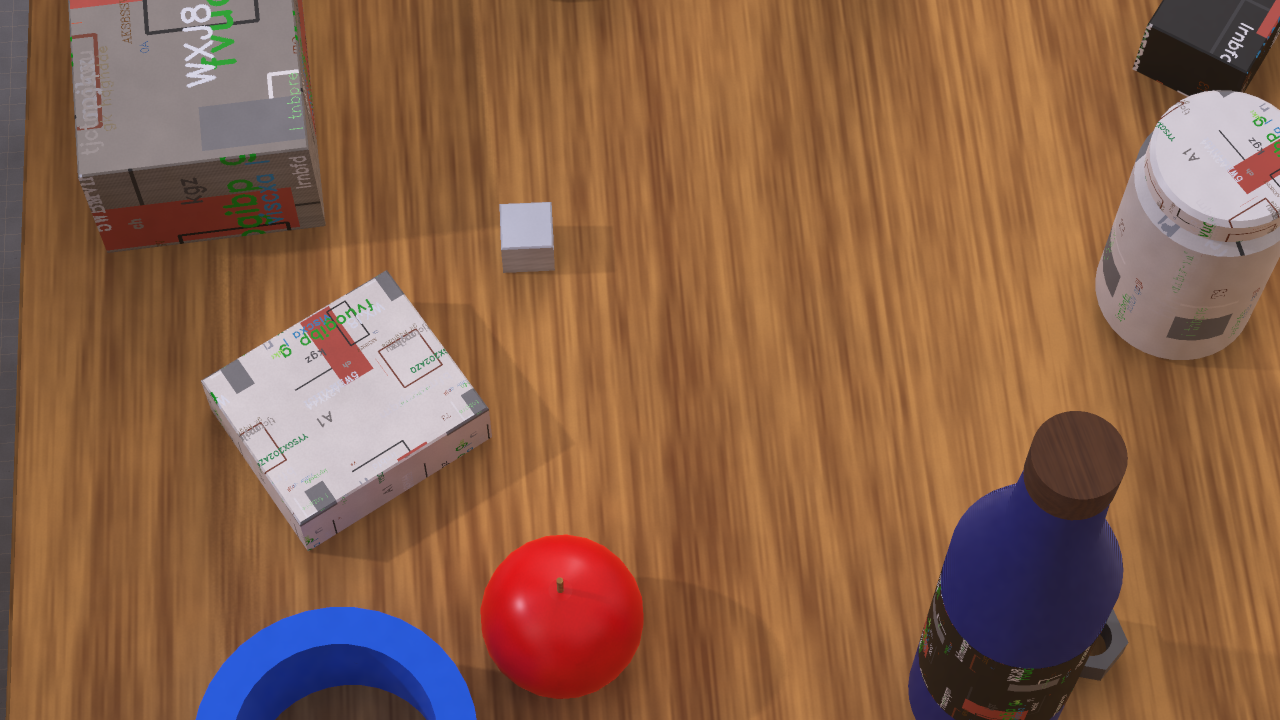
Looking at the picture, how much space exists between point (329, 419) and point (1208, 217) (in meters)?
0.351

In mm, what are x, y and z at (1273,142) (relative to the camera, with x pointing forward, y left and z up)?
(968, -242, 83)

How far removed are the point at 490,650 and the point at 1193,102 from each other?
0.342 meters

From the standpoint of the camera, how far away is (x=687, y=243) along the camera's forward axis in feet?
3.546

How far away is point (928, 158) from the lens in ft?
3.608

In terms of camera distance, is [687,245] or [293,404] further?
[687,245]

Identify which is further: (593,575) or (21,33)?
(21,33)

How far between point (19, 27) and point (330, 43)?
79.7cm

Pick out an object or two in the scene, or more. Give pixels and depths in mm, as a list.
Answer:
- block [527,237]: 1057 mm
- bottle [1026,583]: 837 mm

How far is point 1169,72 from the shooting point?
110.6 cm

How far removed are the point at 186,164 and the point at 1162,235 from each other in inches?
15.25

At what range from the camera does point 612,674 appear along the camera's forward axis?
3.161 ft

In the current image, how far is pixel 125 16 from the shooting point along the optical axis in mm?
1051

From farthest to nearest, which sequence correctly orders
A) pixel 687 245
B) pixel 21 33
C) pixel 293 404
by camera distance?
pixel 21 33
pixel 687 245
pixel 293 404

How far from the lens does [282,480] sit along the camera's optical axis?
3.282 ft

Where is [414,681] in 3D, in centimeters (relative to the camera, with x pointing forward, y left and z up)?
(95.3, 8.5, -12.1)

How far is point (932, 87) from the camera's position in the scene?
111.5cm

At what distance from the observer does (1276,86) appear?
3.663ft
